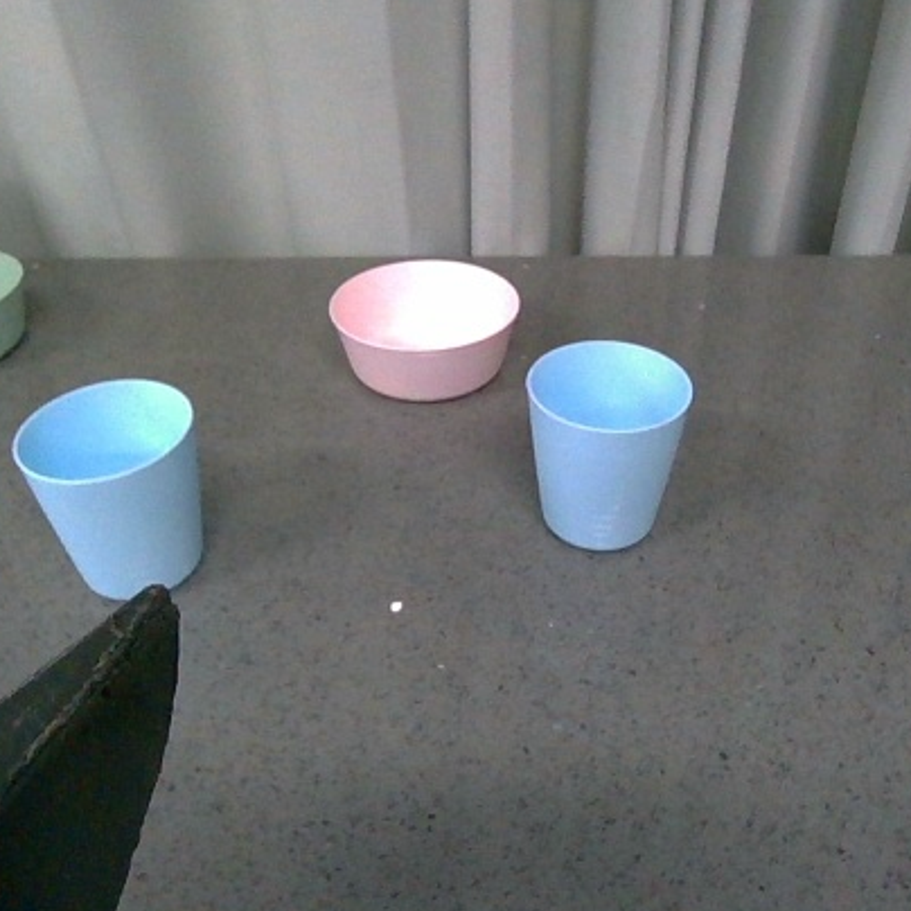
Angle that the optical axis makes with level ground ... 36 degrees
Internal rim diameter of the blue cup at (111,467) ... 7.0 cm
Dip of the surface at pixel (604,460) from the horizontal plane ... 80 degrees
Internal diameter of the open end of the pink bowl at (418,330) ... 11.2 cm
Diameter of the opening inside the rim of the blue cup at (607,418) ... 7.1 cm
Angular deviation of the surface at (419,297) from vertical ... 30 degrees
